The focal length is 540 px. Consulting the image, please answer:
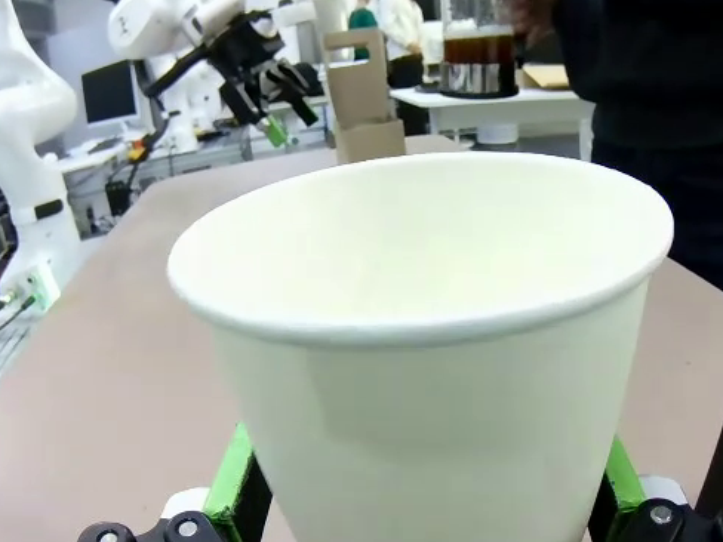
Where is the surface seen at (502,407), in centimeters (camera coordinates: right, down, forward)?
(1.8, 1.7, 6.5)

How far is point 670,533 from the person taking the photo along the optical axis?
7.8 cm

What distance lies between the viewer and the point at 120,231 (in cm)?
74.5

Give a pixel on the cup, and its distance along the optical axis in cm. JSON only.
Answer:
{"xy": [431, 369], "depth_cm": 6.1}

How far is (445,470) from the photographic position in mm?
69

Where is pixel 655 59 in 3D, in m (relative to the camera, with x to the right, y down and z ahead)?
(0.275, -0.204, 0.433)

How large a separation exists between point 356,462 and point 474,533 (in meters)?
0.024

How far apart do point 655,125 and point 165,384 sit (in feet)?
1.633

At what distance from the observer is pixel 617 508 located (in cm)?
9.0

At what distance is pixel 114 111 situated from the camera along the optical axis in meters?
2.934

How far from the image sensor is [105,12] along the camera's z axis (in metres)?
5.418

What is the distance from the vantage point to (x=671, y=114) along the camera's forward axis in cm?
45.0

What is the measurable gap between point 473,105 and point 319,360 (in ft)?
5.950

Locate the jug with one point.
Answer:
(480, 39)

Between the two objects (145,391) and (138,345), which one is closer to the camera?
(145,391)

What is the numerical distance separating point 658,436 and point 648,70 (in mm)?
365

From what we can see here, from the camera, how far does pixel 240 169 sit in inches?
39.73

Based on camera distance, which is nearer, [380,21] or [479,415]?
[479,415]

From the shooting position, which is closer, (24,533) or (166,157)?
(24,533)
